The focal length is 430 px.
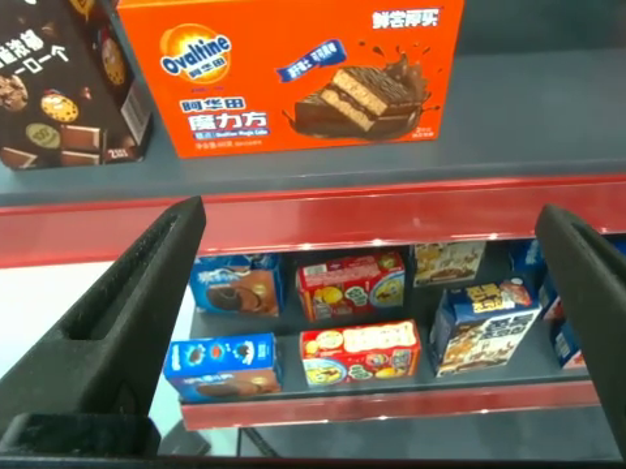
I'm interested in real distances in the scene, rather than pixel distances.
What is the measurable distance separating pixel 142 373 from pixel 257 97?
0.183 m

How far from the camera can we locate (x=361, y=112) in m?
0.248

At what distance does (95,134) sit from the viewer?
0.857ft

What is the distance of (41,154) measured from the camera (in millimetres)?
273

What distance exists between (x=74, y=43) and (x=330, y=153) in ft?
0.475

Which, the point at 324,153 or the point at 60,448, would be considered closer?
the point at 60,448

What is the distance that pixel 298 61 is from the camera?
224 mm

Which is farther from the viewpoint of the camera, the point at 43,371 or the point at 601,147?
the point at 601,147

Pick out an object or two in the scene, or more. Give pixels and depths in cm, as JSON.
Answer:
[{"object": "red shelf lip", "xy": [63, 233], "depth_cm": 27.2}]

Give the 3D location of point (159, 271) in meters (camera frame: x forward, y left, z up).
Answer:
(0.099, 0.035, -0.009)

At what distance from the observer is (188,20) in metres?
0.207

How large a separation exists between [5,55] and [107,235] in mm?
107

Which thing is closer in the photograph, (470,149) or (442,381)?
(470,149)

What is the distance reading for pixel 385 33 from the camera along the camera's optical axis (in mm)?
213

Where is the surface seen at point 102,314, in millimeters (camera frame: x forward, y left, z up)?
(89, 43, -17)

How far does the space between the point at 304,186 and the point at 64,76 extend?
141 mm

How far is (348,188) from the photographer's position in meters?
0.249

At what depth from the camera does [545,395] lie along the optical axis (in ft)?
1.745
